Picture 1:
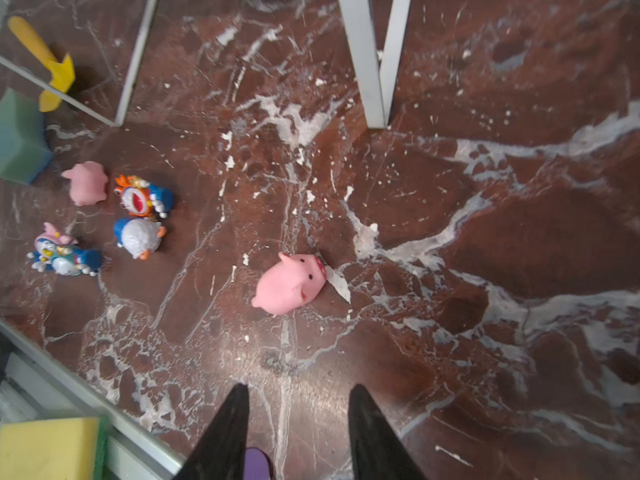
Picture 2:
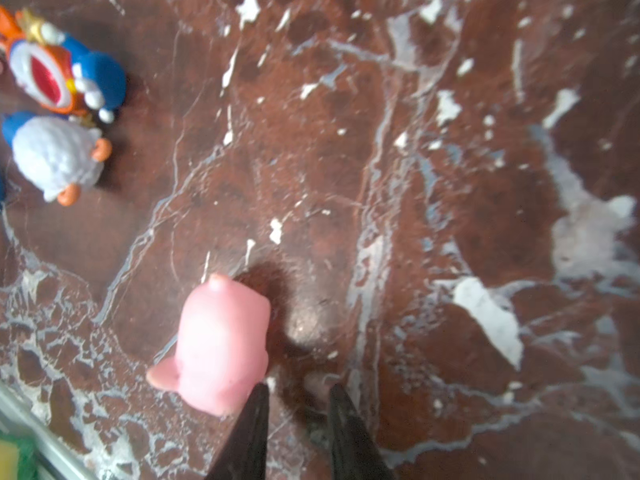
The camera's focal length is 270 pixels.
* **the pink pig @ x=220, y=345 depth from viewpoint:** 8.1 cm
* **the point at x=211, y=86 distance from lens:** 10.8 cm
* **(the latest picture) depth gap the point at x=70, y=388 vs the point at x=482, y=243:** 4.5 cm
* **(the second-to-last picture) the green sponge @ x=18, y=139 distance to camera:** 29.1 cm
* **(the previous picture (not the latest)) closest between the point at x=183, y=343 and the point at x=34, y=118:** the point at x=183, y=343
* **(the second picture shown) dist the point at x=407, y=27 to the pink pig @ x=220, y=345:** 11.2 cm
